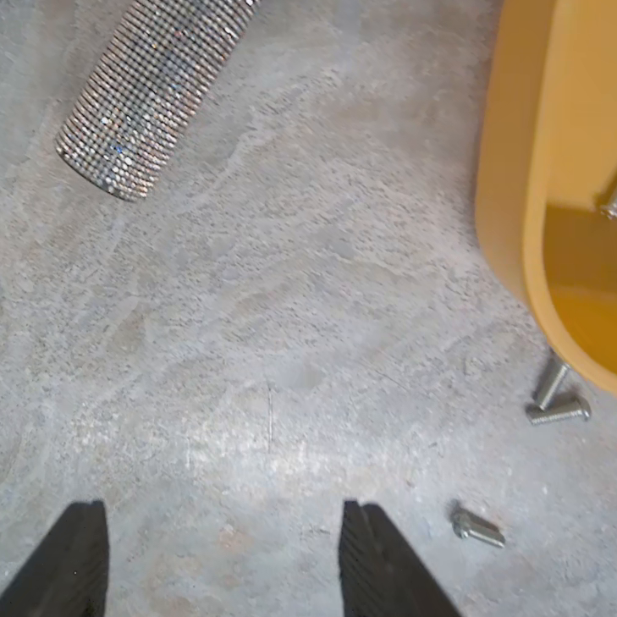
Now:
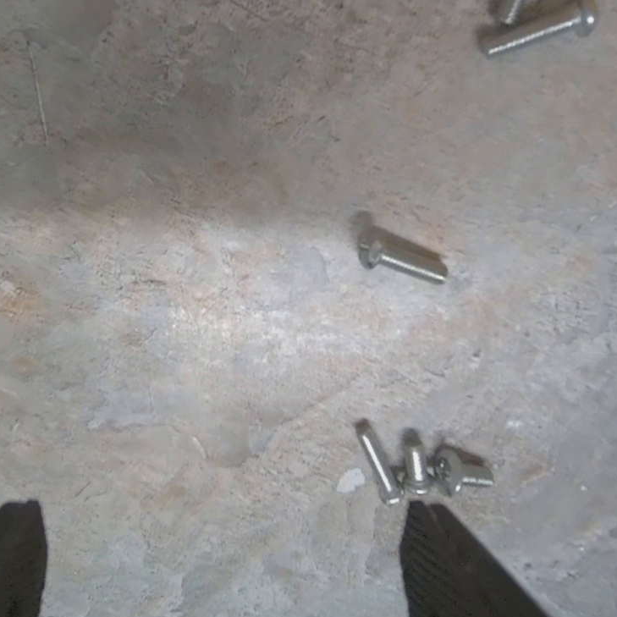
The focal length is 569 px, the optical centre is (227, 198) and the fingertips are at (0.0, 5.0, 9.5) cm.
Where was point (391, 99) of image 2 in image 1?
[475, 437]
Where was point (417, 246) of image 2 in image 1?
[485, 521]
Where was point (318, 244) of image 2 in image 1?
[427, 516]
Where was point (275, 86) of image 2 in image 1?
[410, 424]
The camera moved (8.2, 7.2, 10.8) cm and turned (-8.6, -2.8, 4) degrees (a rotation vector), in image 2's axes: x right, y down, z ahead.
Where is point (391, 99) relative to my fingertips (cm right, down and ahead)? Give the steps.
In image 1: (475, 437)
Lens distortion: small, but non-square pixels can throw off triangulation
Estimated depth ≈ 13.8 cm
Right of the camera = (x - centre x) · depth / focal length = (391 - 227) · 13.8 / 569 = 4.0 cm
Down from the camera = (y - centre y) · depth / focal length = (99 - 198) · 13.8 / 569 = -2.4 cm
From the fingertips = (right, down, depth) - fingertips = (4.0, -2.4, 13.8) - (0.0, 5.0, 9.5) = (4.0, -7.4, 4.3) cm
Between the fingers? no
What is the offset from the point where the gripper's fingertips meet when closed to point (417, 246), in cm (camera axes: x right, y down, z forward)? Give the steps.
In image 1: (485, 521)
Lens distortion: small, but non-square pixels can throw off triangulation
Estimated depth ≈ 14.8 cm
Right of the camera = (x - centre x) · depth / focal length = (417 - 227) · 14.8 / 569 = 4.9 cm
Down from the camera = (y - centre y) · depth / focal length = (246 - 198) · 14.8 / 569 = 1.2 cm
From the fingertips = (right, down, depth) - fingertips = (4.9, 1.2, 14.8) - (0.0, 5.0, 9.5) = (4.9, -3.8, 5.3) cm
Between the fingers? no
